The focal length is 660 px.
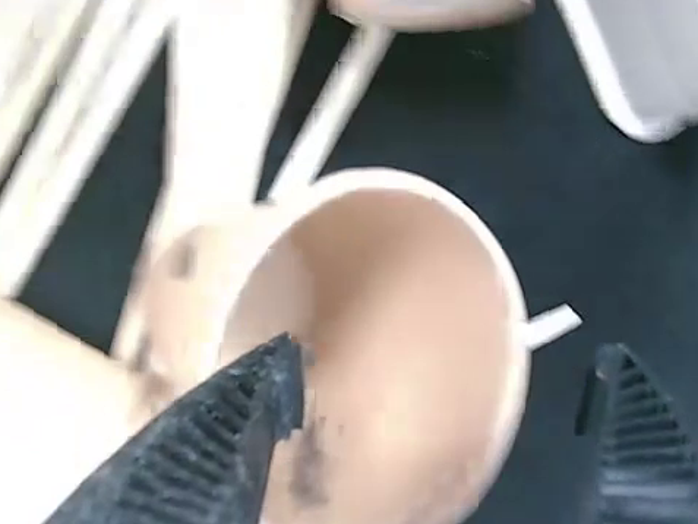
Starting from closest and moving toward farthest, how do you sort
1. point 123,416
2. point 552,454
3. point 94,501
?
point 94,501 → point 123,416 → point 552,454

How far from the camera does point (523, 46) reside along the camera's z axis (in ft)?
0.770

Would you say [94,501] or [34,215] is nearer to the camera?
[94,501]

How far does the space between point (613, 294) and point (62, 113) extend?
202 mm

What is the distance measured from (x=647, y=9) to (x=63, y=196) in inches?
7.78

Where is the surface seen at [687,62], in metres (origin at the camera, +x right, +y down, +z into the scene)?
(0.112, -0.066, 0.215)

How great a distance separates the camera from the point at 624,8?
228 millimetres

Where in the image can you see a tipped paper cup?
(391, 289)

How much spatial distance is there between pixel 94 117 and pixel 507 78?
138 mm

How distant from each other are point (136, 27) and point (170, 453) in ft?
0.494

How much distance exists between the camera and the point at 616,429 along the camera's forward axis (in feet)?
0.328

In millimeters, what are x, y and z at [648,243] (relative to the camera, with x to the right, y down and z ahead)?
(117, -7, 253)

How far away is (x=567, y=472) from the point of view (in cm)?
25.0

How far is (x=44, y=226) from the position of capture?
0.669ft

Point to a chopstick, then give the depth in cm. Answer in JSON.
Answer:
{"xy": [334, 113], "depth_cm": 22.1}

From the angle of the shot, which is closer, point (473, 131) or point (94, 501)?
point (94, 501)

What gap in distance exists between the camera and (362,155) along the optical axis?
224mm

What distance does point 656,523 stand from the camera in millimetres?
83

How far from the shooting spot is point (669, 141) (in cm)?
25.2
